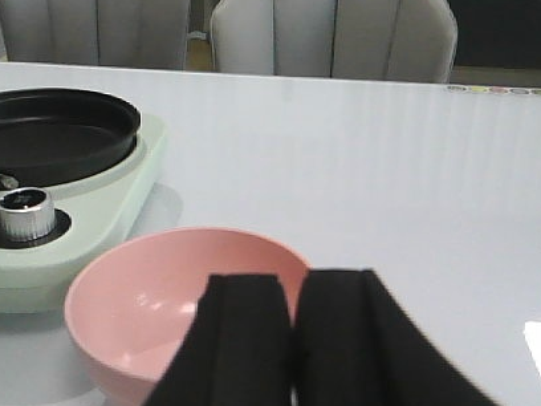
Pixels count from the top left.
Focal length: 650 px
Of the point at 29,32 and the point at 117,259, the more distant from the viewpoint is the point at 29,32.
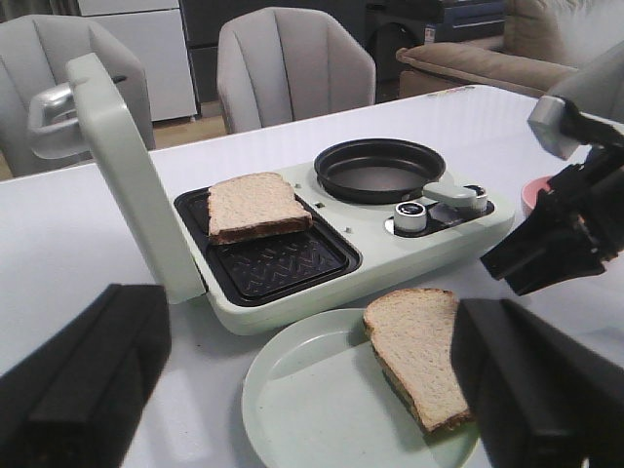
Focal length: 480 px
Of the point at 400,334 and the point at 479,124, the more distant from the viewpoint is the point at 479,124.
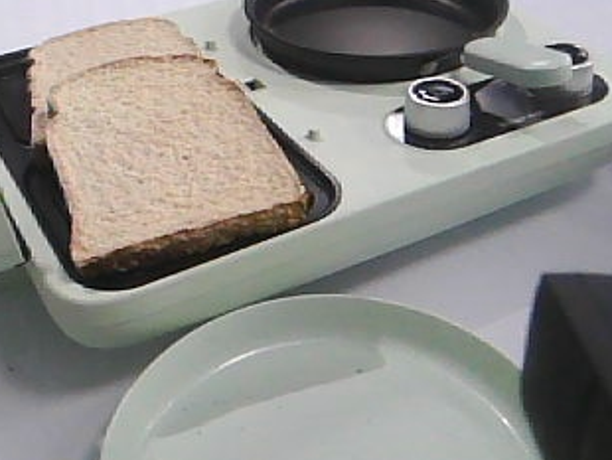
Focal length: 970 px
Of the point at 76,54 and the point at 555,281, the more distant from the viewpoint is the point at 76,54.
